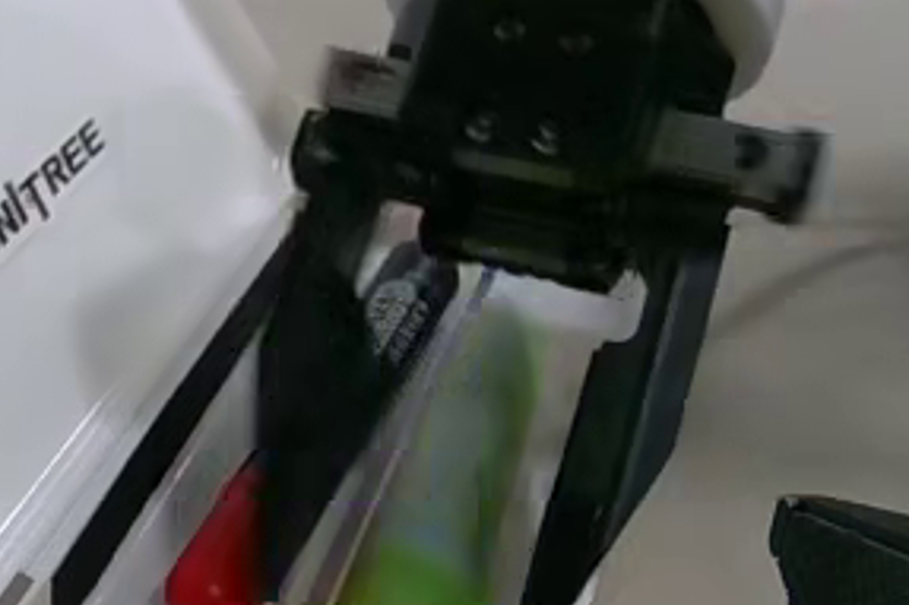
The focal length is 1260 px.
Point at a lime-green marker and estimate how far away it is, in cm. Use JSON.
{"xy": [419, 562], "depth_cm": 21.5}
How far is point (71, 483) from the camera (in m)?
0.235
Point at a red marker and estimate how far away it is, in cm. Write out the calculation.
Pixel: (216, 574)
Edge pixels: (182, 554), (261, 554)
Apparent size = 261 - 182 = 79 px
Physical size ≈ 1.4 cm
Distance = focal length · physical size / apparent size = 1260 · 1.4 / 79 = 22.3 cm
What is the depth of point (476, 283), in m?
0.288
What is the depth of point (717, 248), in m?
0.182
